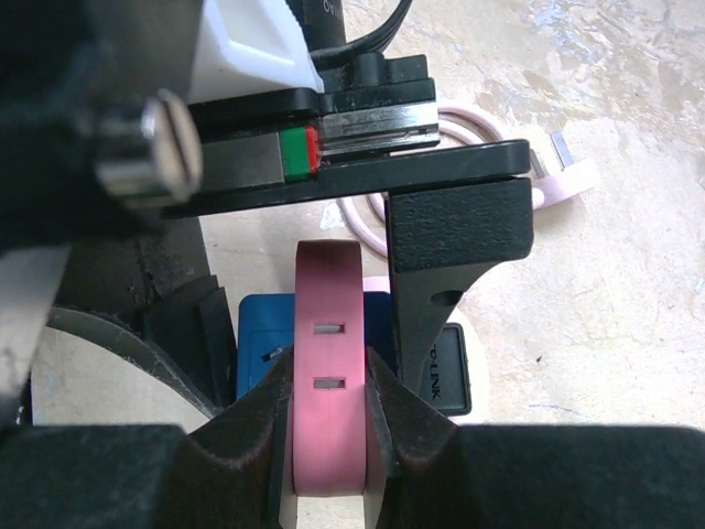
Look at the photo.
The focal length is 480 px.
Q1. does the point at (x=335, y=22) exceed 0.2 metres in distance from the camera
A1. no

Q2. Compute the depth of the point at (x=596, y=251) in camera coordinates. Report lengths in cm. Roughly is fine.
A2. I'd estimate 28 centimetres.

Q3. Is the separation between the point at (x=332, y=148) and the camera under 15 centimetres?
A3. yes

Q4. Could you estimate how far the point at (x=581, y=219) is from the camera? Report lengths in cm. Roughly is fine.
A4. About 29 centimetres from the camera.

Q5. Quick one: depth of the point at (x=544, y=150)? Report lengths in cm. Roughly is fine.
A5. It's 30 centimetres away.

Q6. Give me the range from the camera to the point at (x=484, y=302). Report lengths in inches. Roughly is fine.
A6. 11 inches.

